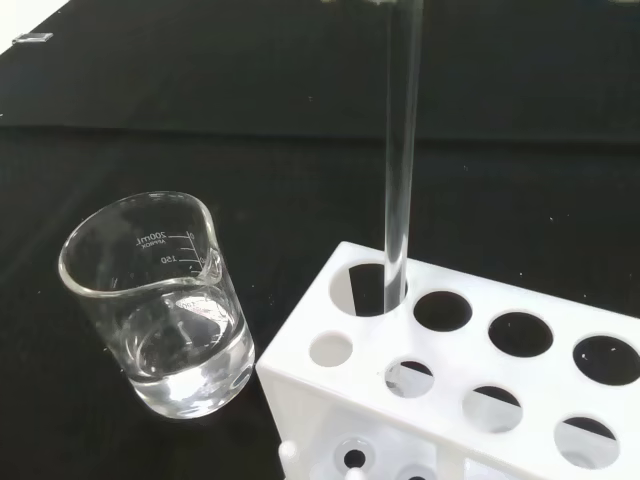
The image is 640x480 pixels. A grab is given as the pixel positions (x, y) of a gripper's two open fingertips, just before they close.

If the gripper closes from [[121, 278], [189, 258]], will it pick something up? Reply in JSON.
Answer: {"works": false, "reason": "too_narrow"}

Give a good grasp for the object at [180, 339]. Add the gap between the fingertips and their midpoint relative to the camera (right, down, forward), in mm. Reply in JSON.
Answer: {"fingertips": [[62, 327], [244, 244]], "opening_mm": 90, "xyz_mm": [-78, 20, 289]}

